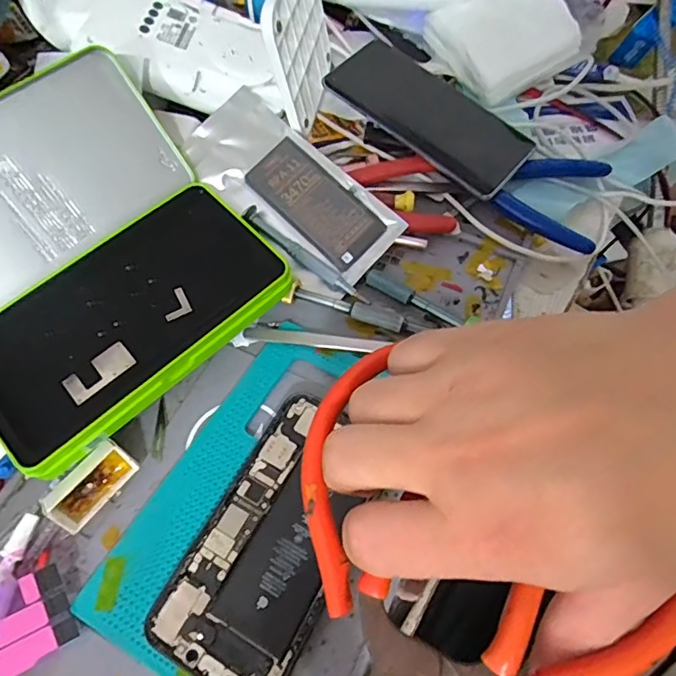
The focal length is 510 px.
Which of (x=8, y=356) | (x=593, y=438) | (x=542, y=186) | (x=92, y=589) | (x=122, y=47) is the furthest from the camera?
(x=542, y=186)

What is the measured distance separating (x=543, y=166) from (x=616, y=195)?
6.0 cm

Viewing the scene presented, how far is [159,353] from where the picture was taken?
30.4cm

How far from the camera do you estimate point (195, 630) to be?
0.832 feet

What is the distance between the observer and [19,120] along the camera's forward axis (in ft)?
1.017

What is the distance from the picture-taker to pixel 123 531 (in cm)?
28.4

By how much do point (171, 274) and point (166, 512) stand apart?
14.4 centimetres

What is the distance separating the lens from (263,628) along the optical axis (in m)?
0.253

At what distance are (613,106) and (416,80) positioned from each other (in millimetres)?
174

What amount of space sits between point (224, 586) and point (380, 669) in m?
0.120

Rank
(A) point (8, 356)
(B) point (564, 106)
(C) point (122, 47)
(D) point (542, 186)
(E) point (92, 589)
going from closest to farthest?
(E) point (92, 589) < (A) point (8, 356) < (C) point (122, 47) < (D) point (542, 186) < (B) point (564, 106)

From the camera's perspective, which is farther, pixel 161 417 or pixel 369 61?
pixel 369 61

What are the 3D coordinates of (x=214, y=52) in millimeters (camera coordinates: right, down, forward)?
(-91, -209, 374)

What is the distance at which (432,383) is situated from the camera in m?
0.170

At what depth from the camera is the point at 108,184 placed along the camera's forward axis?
34.1 cm

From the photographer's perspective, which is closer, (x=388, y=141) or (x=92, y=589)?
(x=92, y=589)

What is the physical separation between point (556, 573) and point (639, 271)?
340mm

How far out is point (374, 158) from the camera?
387mm

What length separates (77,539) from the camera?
285 millimetres

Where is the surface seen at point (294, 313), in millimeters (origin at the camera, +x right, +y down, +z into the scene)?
(-29, -16, 347)

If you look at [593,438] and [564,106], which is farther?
[564,106]

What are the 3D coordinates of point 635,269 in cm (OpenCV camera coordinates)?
(24.0, -5.5, 41.3)

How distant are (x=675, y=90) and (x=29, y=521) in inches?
21.65
